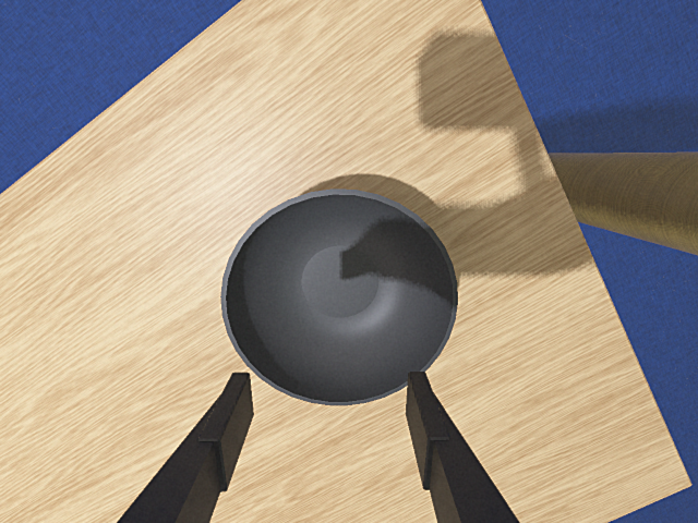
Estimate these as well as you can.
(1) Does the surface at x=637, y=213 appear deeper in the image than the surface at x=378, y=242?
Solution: Yes
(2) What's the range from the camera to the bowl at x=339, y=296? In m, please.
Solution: The range from the camera to the bowl at x=339, y=296 is 0.243 m.
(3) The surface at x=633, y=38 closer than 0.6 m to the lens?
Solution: No
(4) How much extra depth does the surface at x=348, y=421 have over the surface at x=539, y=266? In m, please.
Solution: The difference in camera distance, the surface at x=348, y=421 minus the surface at x=539, y=266, is 0.037 m.
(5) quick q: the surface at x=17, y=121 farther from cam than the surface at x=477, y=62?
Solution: Yes
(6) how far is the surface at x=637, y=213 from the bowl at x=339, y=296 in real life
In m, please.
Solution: The straight-line distance between the bowl at x=339, y=296 and the surface at x=637, y=213 is 0.306 m.
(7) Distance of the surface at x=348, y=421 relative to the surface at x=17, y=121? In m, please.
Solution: The vector from the surface at x=17, y=121 to the surface at x=348, y=421 has a length of 1.015 m.
